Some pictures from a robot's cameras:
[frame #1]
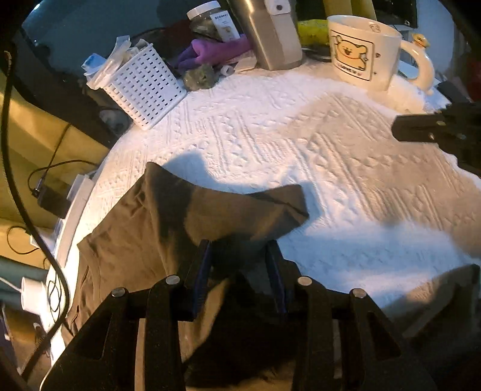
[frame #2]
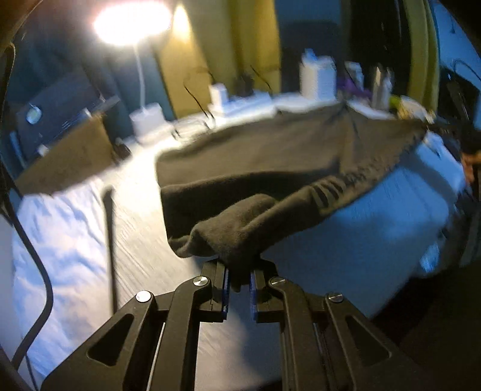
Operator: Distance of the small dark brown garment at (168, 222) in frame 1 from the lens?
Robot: From the look of it, the small dark brown garment at (168, 222) in frame 1 is 6 inches from the camera.
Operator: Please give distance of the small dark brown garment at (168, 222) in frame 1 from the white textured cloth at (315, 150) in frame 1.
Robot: The small dark brown garment at (168, 222) in frame 1 and the white textured cloth at (315, 150) in frame 1 sit about 5 inches from each other.
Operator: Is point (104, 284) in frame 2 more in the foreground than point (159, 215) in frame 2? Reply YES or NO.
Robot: YES.
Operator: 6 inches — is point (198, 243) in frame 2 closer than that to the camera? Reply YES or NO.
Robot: YES.
